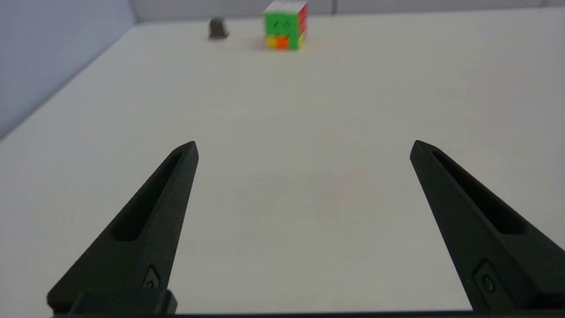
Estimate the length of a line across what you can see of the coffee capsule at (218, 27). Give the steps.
Actual size ≈ 3.6 cm
Opposite edges: (218, 17), (218, 39)
Size in the image = 39 − 17 = 22 px
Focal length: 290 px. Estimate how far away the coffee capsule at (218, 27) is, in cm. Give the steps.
Distance from the camera = focal length × actual size ÷ size in the image = 290 × 3.6 ÷ 22 = 47.5 cm
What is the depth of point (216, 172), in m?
0.26
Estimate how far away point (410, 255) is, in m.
0.20
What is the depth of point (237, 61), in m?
0.44
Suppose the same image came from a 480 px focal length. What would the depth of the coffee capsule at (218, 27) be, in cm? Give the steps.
Distance from the camera = focal length × actual size ÷ size in the image = 480 × 3.6 ÷ 22 = 78.5 cm
